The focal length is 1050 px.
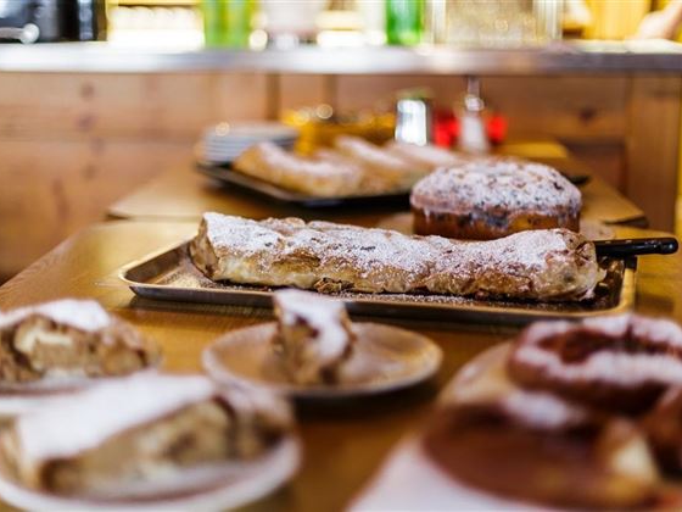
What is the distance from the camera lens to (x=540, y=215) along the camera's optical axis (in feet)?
4.69

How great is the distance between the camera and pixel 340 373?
0.72m

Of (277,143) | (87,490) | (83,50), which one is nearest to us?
(87,490)

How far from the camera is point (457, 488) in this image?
567 millimetres

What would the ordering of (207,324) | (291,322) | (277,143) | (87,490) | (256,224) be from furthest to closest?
(277,143)
(256,224)
(207,324)
(291,322)
(87,490)

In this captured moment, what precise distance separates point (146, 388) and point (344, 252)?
511mm

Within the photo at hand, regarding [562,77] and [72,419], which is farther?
[562,77]

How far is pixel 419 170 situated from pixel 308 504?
4.56 feet

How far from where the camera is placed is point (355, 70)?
311 centimetres

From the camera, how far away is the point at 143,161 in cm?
331

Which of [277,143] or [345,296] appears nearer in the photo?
[345,296]

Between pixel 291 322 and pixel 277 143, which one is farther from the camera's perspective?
pixel 277 143

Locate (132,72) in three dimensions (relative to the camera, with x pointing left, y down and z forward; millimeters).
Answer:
(634, -556, 3200)

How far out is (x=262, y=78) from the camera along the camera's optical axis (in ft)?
10.6

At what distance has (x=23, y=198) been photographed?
3397 millimetres

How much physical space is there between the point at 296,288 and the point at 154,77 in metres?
2.28

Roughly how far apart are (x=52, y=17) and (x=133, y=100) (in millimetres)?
376

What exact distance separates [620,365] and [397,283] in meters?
0.42

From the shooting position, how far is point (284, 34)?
10.6ft

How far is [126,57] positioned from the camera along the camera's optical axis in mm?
3089

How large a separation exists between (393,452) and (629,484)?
143 millimetres

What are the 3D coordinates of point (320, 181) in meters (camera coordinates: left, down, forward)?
(0.03, -0.13, 1.80)

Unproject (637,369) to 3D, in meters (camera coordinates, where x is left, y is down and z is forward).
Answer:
(-0.19, 0.07, 0.66)
